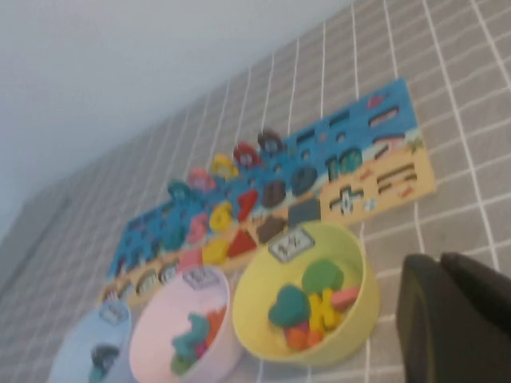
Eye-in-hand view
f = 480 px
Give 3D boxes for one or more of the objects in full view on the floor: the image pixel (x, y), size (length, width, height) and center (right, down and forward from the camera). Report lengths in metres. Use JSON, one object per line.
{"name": "yellow bowl", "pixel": [284, 261], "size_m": [0.115, 0.115, 0.044], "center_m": [0.042, 0.086, 0.378]}

